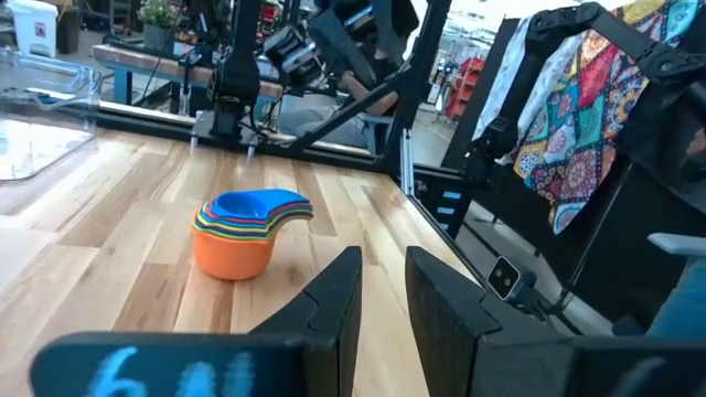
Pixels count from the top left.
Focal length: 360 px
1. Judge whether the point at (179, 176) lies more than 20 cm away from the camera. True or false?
True
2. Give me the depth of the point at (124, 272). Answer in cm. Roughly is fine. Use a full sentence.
The point at (124, 272) sits 33 cm from the camera.
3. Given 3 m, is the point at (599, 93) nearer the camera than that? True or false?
True
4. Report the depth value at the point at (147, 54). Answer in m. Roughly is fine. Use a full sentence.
Looking through the camera, the point at (147, 54) is about 1.55 m away.
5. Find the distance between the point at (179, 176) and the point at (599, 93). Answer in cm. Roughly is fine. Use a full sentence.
The point at (599, 93) lies at a distance from the point at (179, 176) of about 260 cm.
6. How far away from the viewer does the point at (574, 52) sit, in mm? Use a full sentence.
The range from the camera to the point at (574, 52) is 2558 mm.
